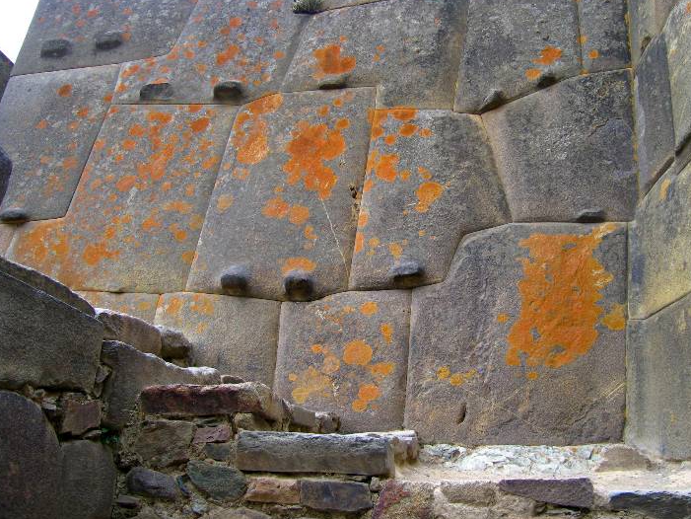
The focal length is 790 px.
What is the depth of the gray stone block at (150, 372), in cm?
237.3
